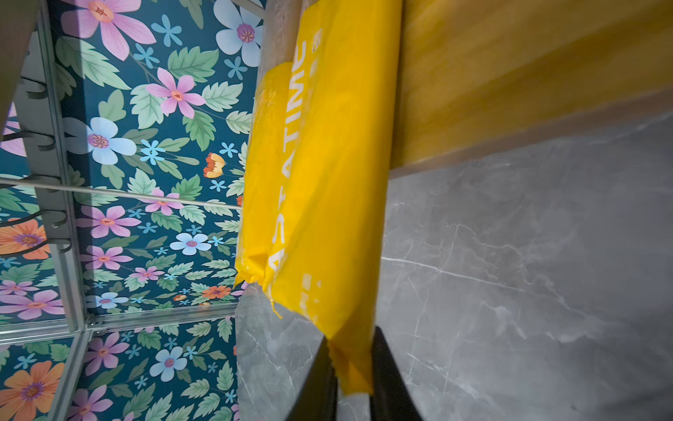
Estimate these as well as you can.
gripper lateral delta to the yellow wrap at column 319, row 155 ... Left 13 millimetres.
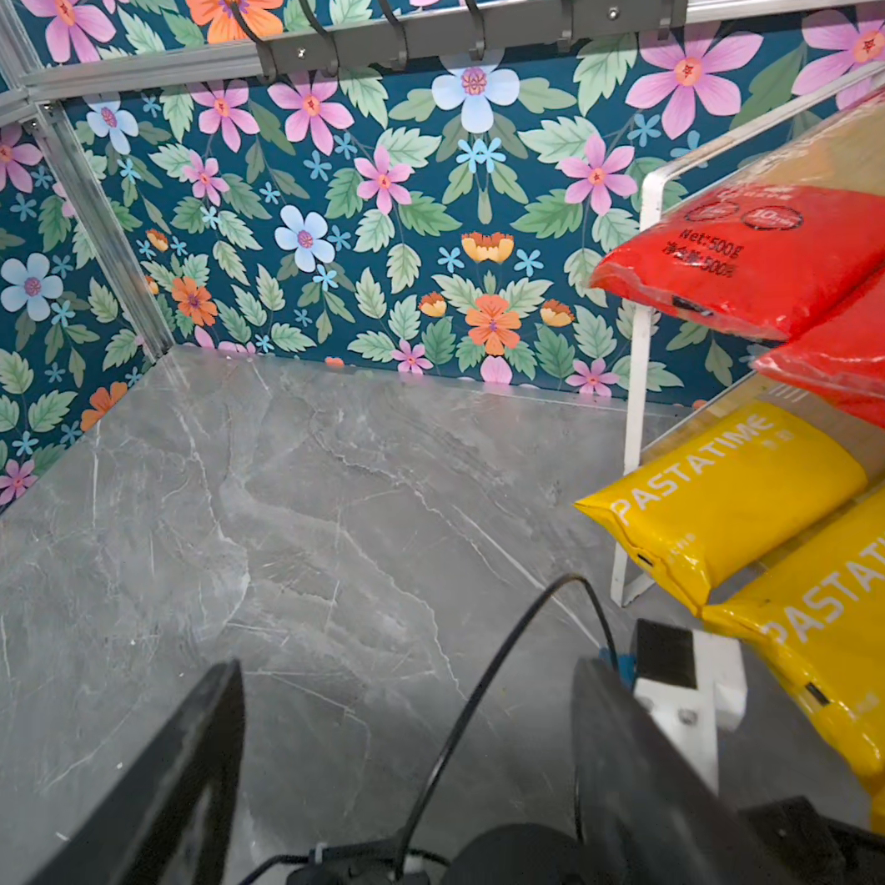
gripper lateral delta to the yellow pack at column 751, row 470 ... Right 217 millimetres.
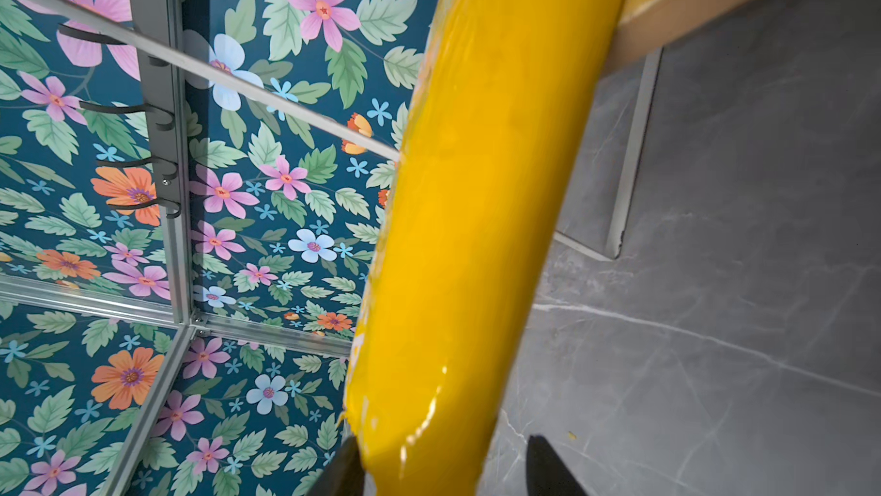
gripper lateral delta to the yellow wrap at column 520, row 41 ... Right 16 millimetres.
